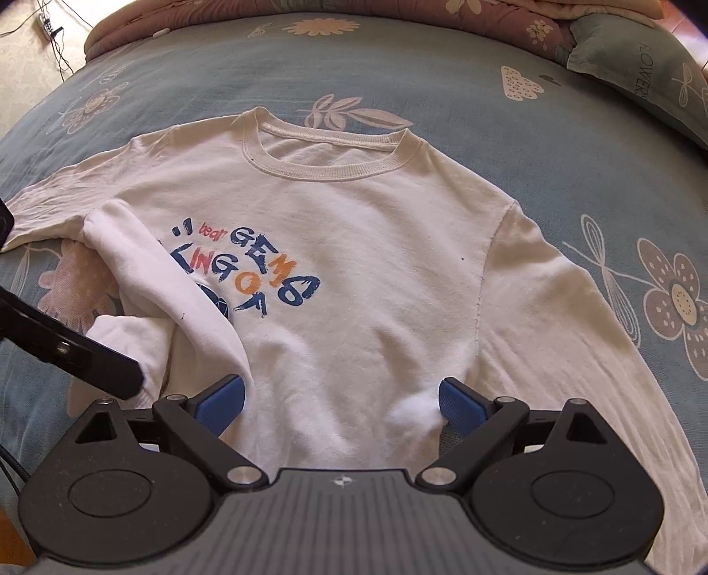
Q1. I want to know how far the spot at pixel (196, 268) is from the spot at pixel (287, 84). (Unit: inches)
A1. 11 in

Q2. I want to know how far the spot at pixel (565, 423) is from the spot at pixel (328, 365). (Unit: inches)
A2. 5 in

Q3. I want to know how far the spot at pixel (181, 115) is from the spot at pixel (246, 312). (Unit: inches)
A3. 12 in

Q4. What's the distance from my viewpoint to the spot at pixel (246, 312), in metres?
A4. 0.20 m

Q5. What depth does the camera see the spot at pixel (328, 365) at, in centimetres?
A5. 18 cm

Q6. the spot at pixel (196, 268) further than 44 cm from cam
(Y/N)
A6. N

